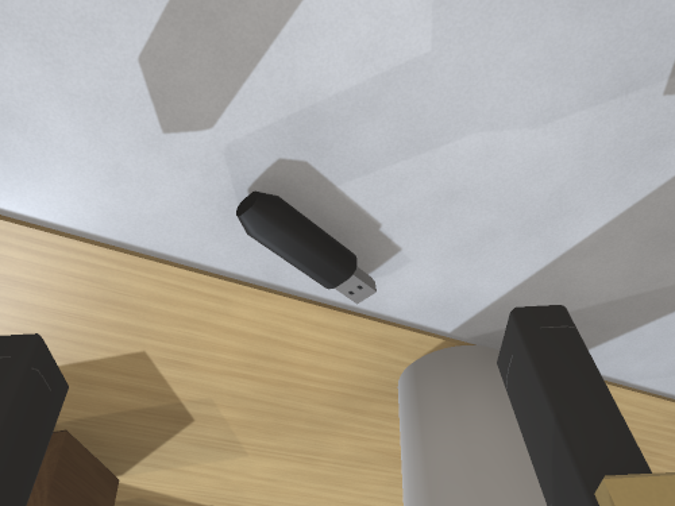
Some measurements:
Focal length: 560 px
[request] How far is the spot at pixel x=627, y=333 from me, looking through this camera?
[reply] 215 millimetres
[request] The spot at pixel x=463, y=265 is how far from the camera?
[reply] 181 millimetres
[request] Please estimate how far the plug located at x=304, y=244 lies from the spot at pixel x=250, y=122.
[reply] 37 millimetres
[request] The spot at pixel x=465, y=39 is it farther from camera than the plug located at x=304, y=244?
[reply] no
